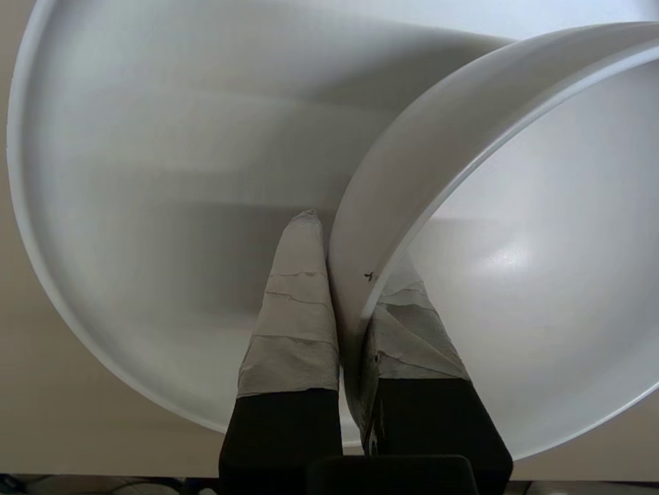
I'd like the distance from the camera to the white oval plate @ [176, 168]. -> 17.3 cm
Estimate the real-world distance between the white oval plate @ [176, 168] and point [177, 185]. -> 0.7 cm
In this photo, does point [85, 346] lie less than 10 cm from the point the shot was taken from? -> no
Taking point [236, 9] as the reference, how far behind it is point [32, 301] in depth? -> 4.2 cm
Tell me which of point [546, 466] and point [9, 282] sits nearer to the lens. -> point [9, 282]
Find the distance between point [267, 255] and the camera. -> 19.7 cm
